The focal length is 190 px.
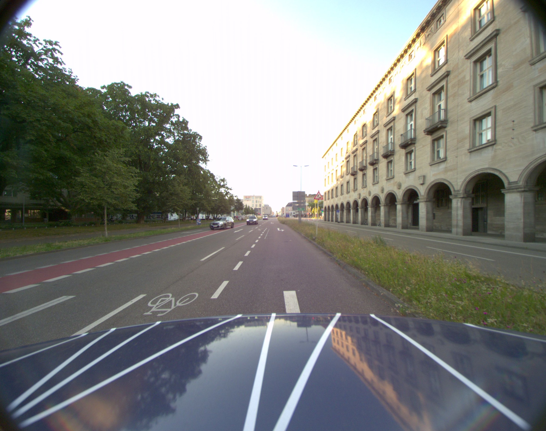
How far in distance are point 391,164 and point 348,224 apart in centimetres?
1383

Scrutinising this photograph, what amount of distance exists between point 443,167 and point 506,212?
620 centimetres

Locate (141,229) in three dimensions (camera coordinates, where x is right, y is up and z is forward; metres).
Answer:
(-16.10, -1.49, 23.21)

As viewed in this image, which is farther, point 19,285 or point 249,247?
point 249,247

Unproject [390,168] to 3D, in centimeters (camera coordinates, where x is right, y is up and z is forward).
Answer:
(1519, 644, 2509)

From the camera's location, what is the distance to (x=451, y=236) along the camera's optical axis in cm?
1562

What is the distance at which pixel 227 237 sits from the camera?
49.8 feet

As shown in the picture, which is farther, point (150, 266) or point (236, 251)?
point (236, 251)

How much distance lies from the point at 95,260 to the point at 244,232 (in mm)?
12570

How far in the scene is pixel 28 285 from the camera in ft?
16.6

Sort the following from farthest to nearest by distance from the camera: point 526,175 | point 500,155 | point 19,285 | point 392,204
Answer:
point 392,204, point 500,155, point 526,175, point 19,285

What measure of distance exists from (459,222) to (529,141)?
6.43 m

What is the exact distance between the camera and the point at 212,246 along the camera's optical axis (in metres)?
10.9

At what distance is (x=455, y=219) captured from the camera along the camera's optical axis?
15.7 meters

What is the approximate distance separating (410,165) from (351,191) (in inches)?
639

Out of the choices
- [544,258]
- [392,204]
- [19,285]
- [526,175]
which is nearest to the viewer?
[19,285]

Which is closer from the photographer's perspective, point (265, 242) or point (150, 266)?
point (150, 266)

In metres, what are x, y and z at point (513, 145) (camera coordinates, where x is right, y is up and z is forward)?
(14.73, 4.41, 11.82)

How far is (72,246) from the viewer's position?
36.8 feet

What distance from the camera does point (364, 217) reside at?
33.2 m

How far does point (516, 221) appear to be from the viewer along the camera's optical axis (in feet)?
38.4

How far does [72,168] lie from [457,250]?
23.4 m

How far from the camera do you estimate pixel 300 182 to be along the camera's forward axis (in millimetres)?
27463
